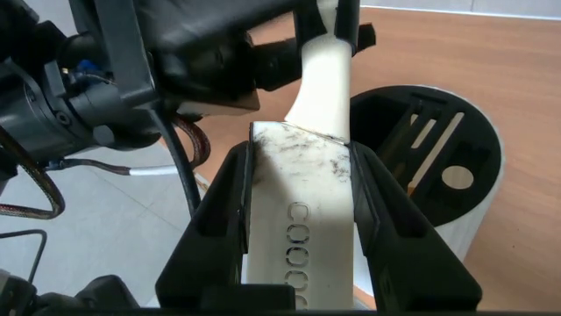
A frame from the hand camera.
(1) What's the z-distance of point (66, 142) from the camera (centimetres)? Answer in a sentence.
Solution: The distance between the camera and point (66, 142) comes out to 17.7 centimetres.
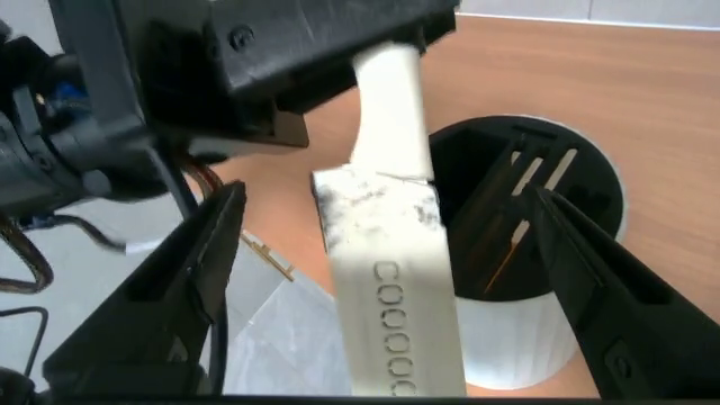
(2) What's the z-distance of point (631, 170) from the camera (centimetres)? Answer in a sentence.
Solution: The distance between the camera and point (631, 170) comes out to 41.6 centimetres.
